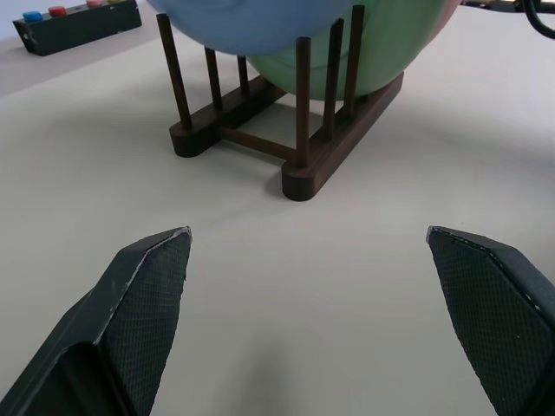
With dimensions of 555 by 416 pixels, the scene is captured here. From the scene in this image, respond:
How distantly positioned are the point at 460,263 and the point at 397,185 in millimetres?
154

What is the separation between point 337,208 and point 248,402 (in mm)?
124

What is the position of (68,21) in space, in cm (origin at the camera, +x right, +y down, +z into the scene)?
(-28.6, -25.8, 46.5)

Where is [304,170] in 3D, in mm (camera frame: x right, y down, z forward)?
(18, -24, 216)

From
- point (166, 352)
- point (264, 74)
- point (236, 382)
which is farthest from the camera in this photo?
point (264, 74)

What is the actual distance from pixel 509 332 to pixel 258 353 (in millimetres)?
102

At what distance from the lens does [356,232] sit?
0.200 metres

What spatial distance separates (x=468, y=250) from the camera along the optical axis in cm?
8.1

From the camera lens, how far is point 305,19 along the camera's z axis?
0.186 metres

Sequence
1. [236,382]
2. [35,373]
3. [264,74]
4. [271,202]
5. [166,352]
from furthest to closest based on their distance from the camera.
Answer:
[264,74] > [271,202] > [236,382] > [166,352] > [35,373]

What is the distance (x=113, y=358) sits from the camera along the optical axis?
0.059 metres

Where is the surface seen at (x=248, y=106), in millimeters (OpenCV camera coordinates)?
(-25, -90, 300)

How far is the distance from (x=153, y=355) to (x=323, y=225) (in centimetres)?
14.4

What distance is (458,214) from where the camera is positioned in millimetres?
208

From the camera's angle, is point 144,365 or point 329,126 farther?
point 329,126

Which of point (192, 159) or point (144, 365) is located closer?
point (144, 365)

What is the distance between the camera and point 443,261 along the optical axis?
0.307 ft

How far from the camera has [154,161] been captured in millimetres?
260

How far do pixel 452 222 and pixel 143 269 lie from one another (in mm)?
187

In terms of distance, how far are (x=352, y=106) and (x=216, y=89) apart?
4.25 inches

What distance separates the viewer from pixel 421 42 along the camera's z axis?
23.0 centimetres

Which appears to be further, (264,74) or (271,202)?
(264,74)

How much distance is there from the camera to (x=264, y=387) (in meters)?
0.135
